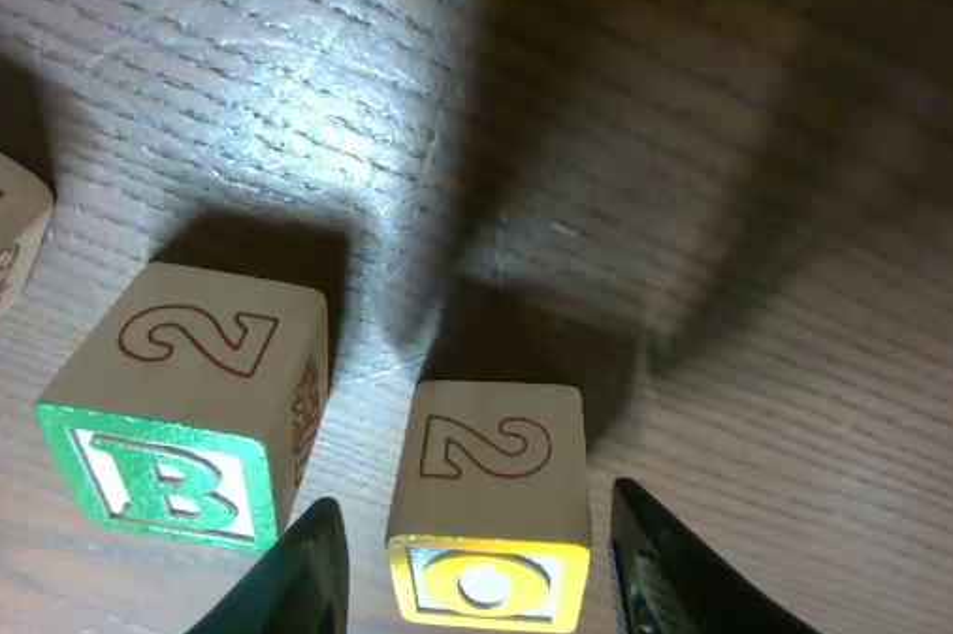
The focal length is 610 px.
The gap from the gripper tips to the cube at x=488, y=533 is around 14 mm.
